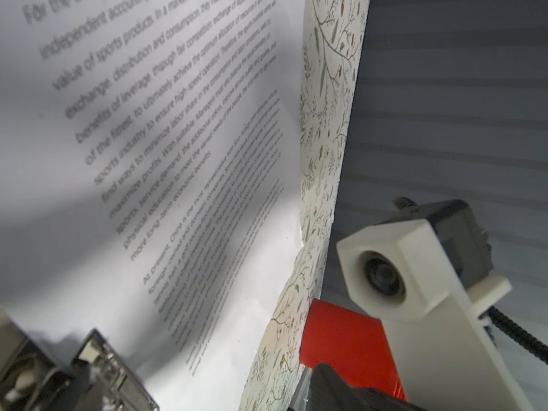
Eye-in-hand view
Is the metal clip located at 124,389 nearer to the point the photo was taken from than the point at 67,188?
no
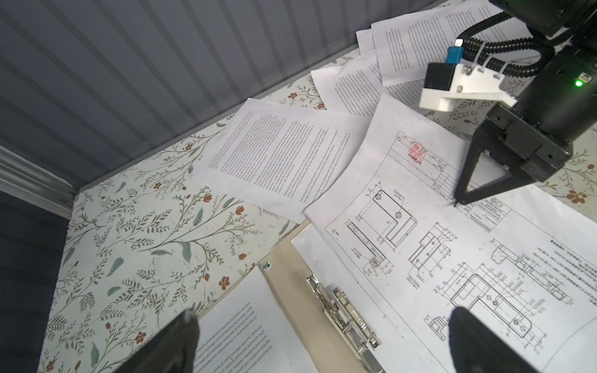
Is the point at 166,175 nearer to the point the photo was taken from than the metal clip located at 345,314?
no
